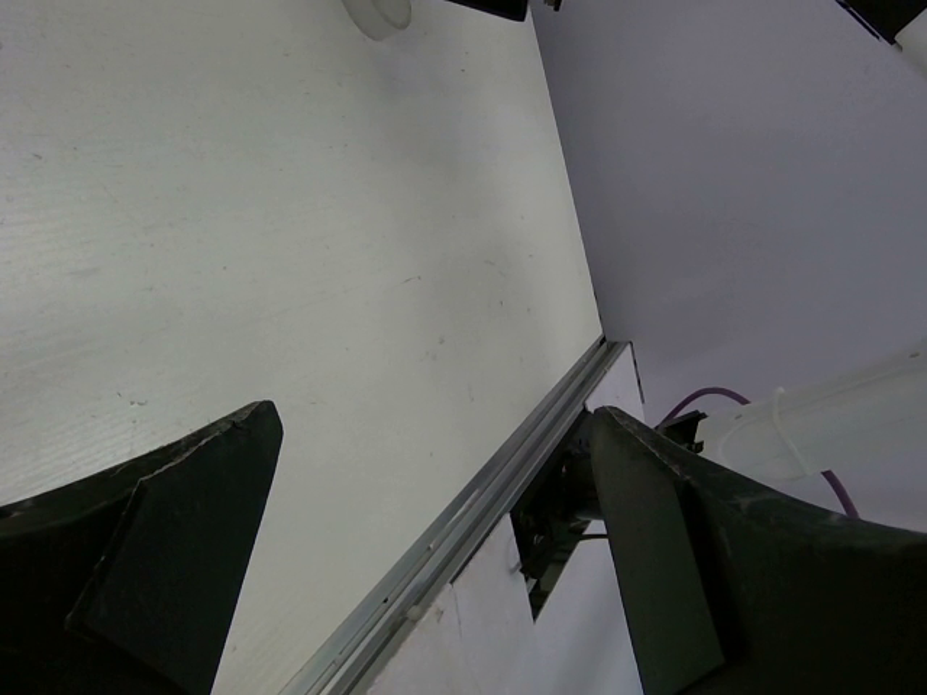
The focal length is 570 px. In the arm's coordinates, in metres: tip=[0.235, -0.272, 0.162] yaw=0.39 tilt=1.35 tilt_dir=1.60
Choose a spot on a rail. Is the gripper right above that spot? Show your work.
Rail: at (478, 507)
Going straight down, the gripper lands at: (135, 445)
Offset right in the image: about 0.266 m
Offset up in the image: about -0.023 m
Image right, in the arm's axes = (cos(yaw), sin(yaw)) = (cos(0.39), sin(0.39)) = (0.925, 0.380)
Image up, in the arm's axes = (-sin(yaw), cos(yaw)) = (-0.380, 0.925)
Move = offset right * image right + offset up * image up = 0.266 * (0.925, 0.380) + (-0.023) * (-0.380, 0.925) = (0.255, 0.080) m
Goal = tip + move = (0.235, -0.272) + (0.255, 0.080) = (0.490, -0.192) m
Length of the move = sqrt(0.255^2 + 0.080^2) = 0.267 m
Lined up (within 0.02 m)? 0.267 >= 0.02, so no
